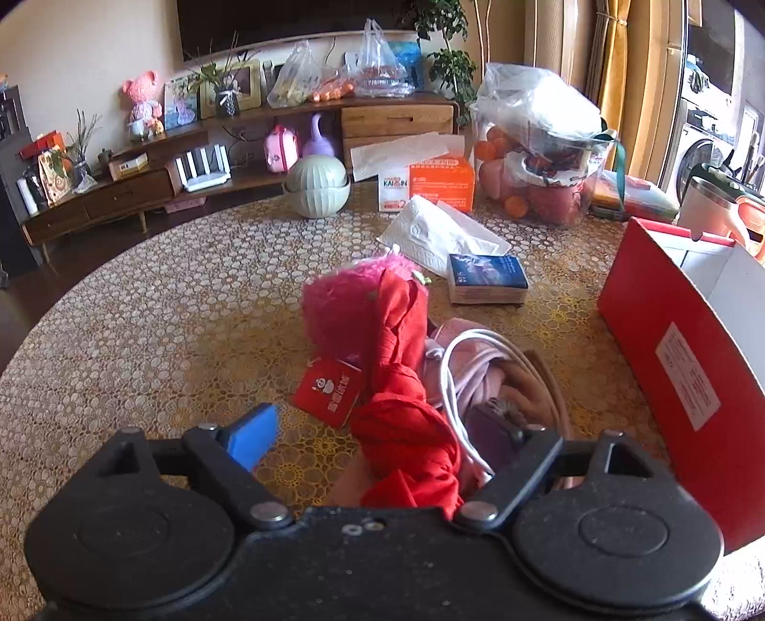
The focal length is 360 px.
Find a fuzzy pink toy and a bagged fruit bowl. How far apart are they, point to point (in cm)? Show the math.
Fuzzy pink toy: pixel (338, 303), depth: about 23.0 cm
Bagged fruit bowl: pixel (543, 145), depth: about 36.9 cm
Gap in the image plane: about 31.5 cm
Depth gap = 36.9 - 23.0 = 13.9 cm
Total distance = sqrt(gap in the image plane^2 + depth gap^2) = sqrt(31.5^2 + 13.9^2) = 34.4 cm
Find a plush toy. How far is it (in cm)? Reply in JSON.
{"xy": [142, 89], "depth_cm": 121.1}
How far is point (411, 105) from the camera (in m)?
1.314
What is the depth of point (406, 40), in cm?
130.9
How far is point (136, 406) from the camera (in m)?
0.254
